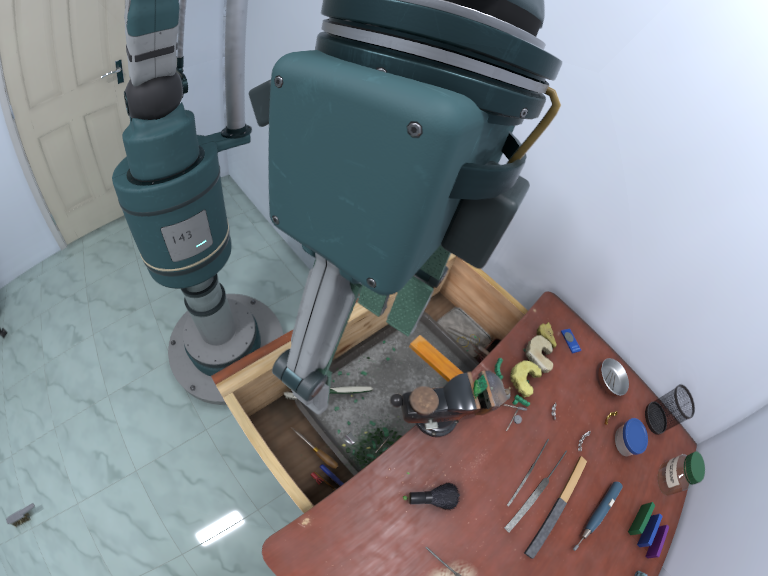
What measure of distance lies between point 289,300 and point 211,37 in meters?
1.727

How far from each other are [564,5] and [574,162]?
330mm

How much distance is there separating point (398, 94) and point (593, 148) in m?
0.620

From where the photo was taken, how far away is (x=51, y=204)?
3.880ft

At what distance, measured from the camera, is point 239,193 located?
2.043 metres

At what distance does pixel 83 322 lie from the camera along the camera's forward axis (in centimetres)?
116.9

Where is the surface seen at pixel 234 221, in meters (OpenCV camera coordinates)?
(-0.956, -0.425, 1.852)

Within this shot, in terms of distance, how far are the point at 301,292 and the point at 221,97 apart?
1.479m

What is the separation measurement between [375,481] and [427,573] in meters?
0.154

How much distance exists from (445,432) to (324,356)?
34.4cm

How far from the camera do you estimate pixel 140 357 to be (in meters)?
1.169

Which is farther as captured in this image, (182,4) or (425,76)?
(182,4)

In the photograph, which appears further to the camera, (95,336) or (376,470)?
(95,336)

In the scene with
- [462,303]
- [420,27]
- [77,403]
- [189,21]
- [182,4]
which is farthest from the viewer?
[189,21]

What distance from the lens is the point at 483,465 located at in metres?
0.410

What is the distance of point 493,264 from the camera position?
0.804m

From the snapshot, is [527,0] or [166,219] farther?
[166,219]

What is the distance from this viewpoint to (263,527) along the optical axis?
878 millimetres

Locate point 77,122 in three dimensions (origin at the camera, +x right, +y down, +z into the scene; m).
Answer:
(-1.791, -0.967, 1.048)

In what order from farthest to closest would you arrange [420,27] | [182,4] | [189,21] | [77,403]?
[189,21]
[77,403]
[182,4]
[420,27]

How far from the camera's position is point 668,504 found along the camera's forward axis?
361 millimetres

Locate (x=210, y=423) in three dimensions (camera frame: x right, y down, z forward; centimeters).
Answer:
(-71.0, 55.4, 108.7)

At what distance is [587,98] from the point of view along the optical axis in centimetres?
44.0
